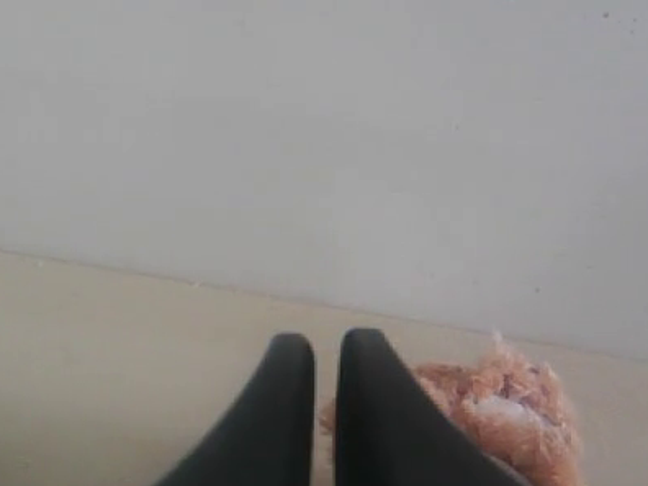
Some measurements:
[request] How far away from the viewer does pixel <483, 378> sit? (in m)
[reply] 0.405 m
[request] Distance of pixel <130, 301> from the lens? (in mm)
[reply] 668 mm
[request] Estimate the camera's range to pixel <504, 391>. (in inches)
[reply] 16.3 in
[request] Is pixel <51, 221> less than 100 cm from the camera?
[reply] yes
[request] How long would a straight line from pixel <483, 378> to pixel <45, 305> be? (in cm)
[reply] 38.3 cm
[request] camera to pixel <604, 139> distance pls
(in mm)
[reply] 644 mm
